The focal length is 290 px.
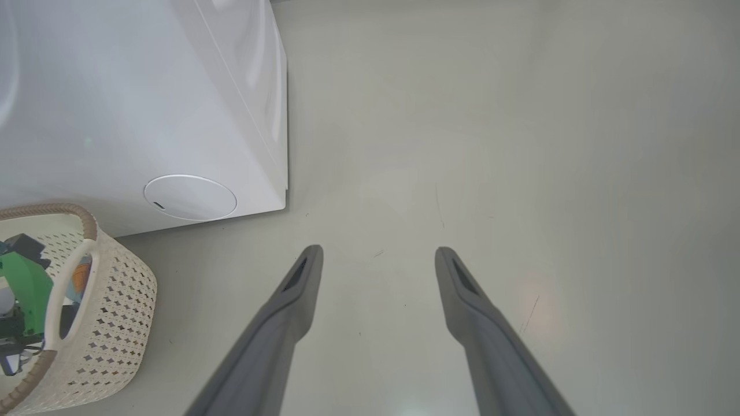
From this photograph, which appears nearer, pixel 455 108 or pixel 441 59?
pixel 455 108

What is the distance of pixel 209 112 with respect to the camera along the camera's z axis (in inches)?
10.42

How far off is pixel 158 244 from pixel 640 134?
79.4cm

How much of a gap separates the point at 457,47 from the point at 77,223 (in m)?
0.742

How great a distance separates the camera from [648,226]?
0.371 metres

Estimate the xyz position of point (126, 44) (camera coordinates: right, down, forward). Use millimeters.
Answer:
(-184, -124, 203)

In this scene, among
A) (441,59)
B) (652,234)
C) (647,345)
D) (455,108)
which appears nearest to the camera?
(647,345)

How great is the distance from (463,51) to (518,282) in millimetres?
522

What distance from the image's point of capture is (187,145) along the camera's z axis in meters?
0.293

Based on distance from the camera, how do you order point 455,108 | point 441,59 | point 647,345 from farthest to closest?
point 441,59
point 455,108
point 647,345

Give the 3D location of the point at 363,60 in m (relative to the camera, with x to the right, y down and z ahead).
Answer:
(-0.015, -0.331, 0.635)

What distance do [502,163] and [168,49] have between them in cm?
44.0

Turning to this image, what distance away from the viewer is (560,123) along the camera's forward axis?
0.485m

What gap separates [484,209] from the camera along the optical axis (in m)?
0.407

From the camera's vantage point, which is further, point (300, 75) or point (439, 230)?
point (300, 75)

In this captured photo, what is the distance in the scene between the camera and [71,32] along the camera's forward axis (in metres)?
0.188

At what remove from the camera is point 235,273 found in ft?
1.258

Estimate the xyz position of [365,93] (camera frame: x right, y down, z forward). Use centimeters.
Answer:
(-0.9, -22.9, 57.0)

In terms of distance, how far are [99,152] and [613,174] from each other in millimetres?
663

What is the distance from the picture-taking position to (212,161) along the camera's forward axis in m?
0.317

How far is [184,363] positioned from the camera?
32.7 centimetres

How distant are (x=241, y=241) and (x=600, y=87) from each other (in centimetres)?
69.8
